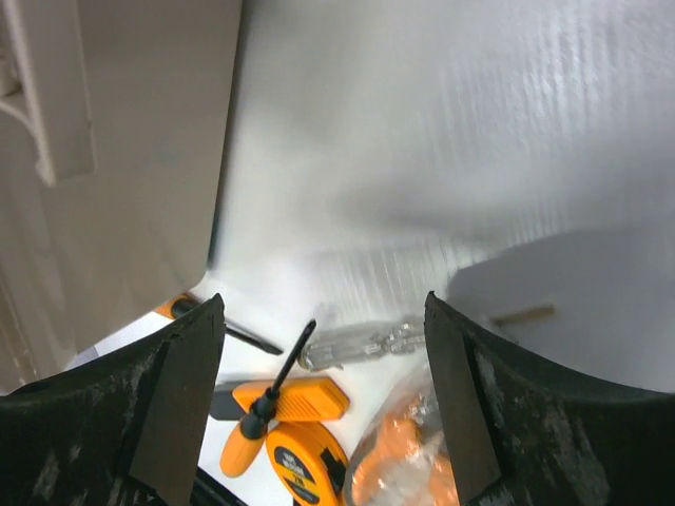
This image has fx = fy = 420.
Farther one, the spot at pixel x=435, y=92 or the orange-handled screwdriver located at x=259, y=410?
The orange-handled screwdriver located at x=259, y=410.
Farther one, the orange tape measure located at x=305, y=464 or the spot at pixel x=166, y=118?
The orange tape measure located at x=305, y=464.
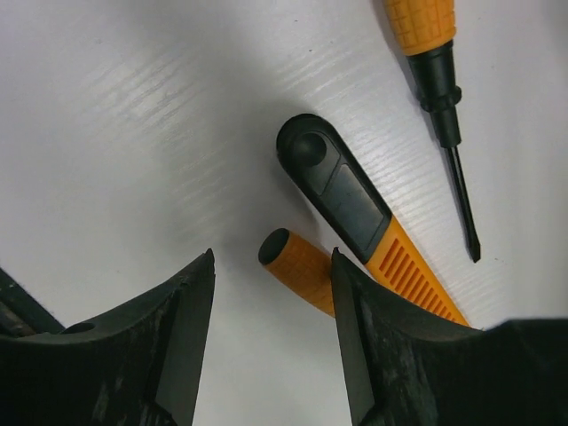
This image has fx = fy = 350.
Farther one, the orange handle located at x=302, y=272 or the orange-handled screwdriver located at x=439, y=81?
The orange handle.
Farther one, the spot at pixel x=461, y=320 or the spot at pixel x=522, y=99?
The spot at pixel x=461, y=320.
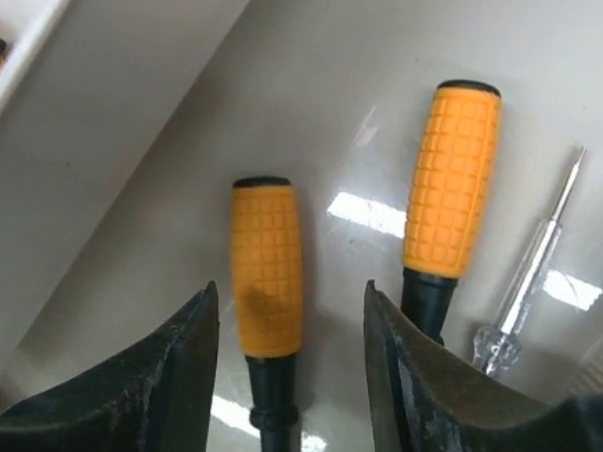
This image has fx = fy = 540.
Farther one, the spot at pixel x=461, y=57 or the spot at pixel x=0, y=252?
The spot at pixel x=461, y=57.
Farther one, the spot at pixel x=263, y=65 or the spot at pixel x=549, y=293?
The spot at pixel x=263, y=65.
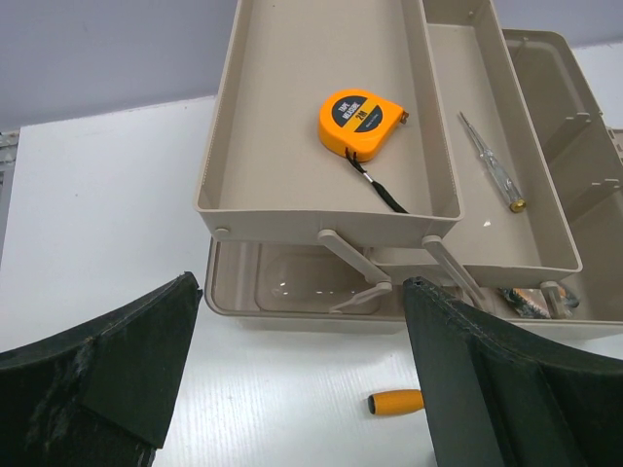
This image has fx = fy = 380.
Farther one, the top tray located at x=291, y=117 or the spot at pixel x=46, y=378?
The top tray located at x=291, y=117.
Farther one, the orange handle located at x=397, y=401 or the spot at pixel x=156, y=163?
The spot at pixel x=156, y=163.
